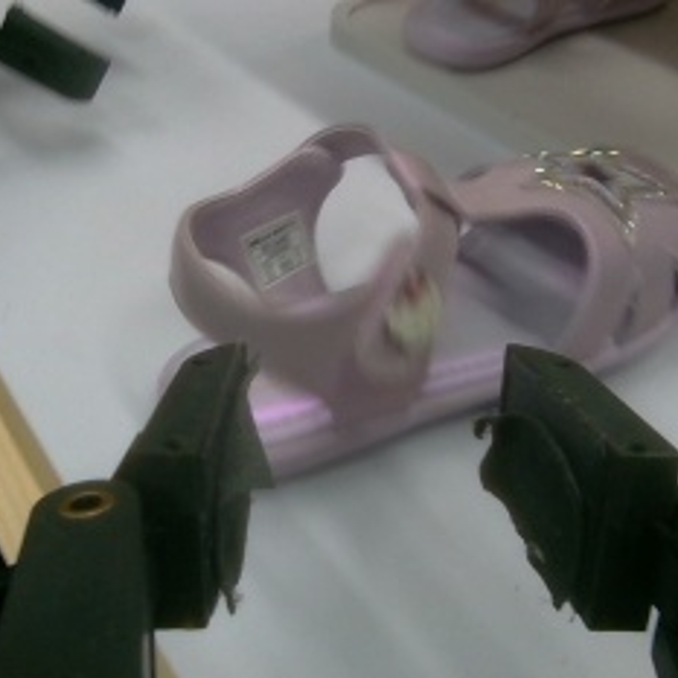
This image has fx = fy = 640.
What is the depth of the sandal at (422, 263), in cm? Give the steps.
Real size ≈ 13.4 cm
Edges: (207, 336), (673, 178)
Size in the image = √((673 - 207)² + (336 - 178)²) = 492 px
Distance from the camera = focal length × real size / size in the image = 640 × 13.4 / 492 = 17.4 cm
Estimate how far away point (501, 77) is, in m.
0.290
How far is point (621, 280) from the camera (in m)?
0.164
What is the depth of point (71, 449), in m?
0.181
